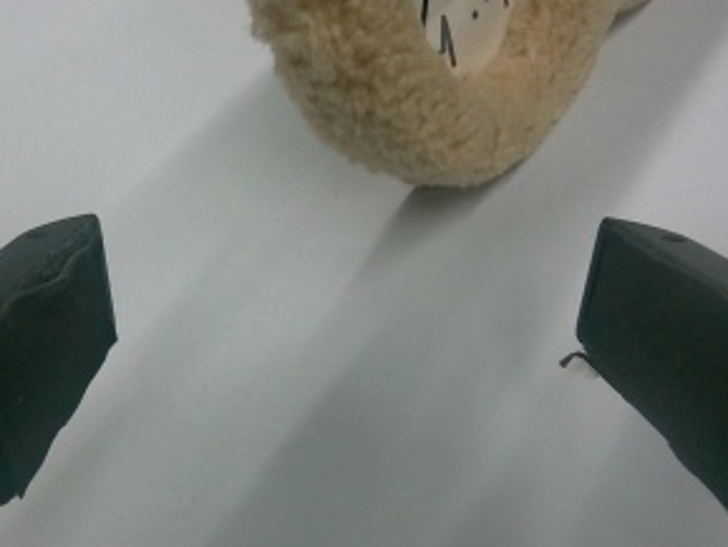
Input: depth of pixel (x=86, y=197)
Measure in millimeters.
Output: Around 179 millimeters.
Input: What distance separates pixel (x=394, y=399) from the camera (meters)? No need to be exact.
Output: Depth: 0.13 meters.
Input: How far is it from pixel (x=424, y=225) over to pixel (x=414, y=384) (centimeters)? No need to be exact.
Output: Close to 5 centimeters.
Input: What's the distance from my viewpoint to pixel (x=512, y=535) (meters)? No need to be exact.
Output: Close to 0.12 meters.
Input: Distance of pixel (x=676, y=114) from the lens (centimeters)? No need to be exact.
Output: 18 centimeters, roughly.
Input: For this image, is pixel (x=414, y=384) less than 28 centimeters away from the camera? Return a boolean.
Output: True
